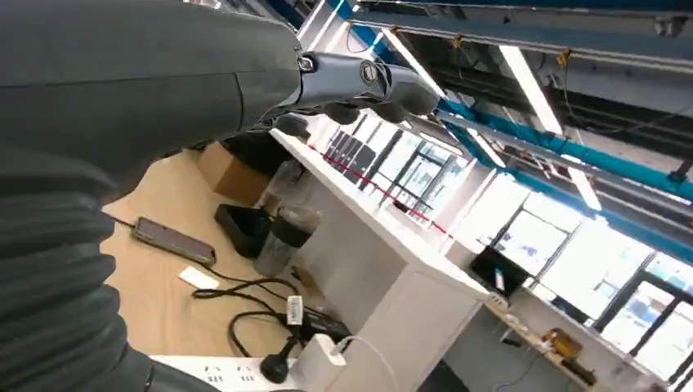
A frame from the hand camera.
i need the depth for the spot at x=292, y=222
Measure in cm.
I'd estimate 71.8 centimetres.
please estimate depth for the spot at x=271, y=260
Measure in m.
Depth: 0.743 metres.
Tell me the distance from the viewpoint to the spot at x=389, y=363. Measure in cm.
Its depth is about 52.5 centimetres.
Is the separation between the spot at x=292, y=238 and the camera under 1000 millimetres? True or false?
true
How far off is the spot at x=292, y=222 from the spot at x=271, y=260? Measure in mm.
Straight line: 99 millimetres.
